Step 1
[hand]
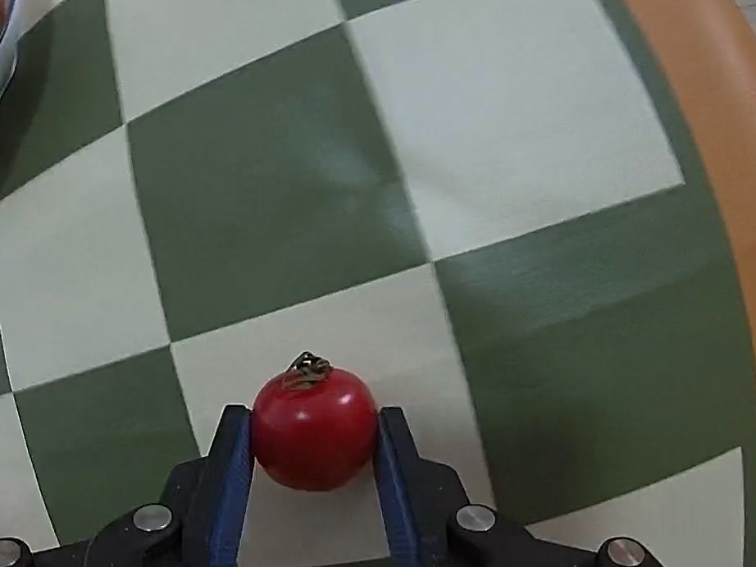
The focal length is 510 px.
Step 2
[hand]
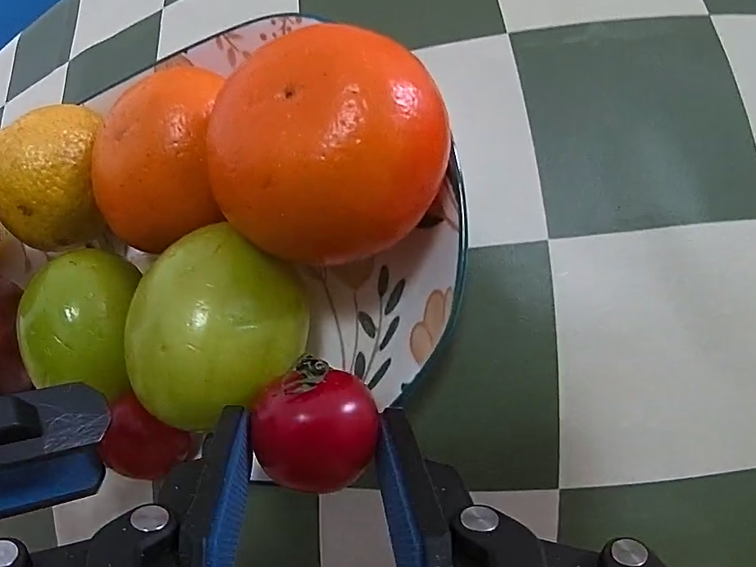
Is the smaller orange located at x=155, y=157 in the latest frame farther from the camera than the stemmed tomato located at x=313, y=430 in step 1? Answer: Yes.
